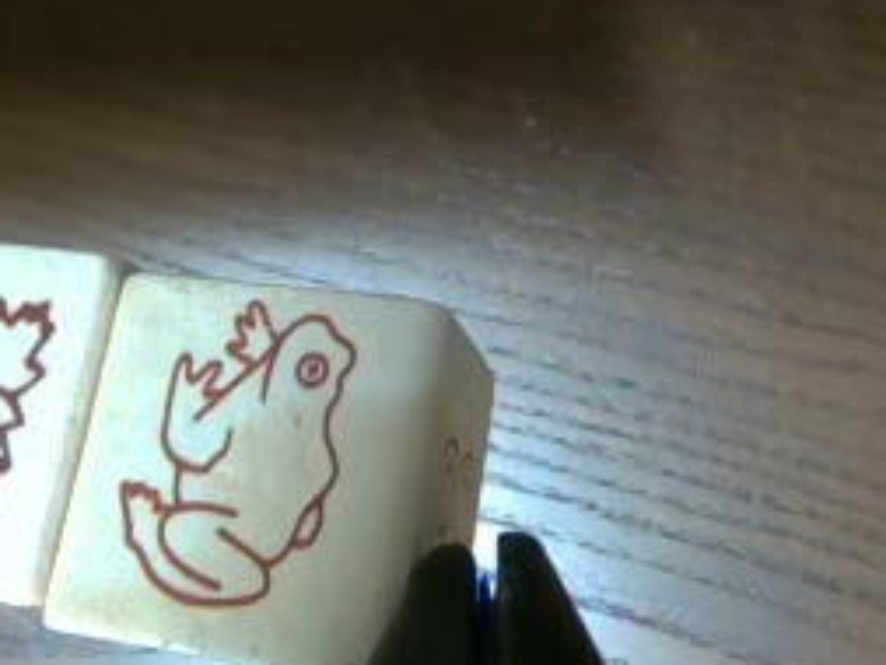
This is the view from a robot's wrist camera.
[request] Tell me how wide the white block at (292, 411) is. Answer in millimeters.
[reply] Around 34 mm, I'd say.
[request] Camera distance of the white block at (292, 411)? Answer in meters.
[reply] Maybe 0.093 m.
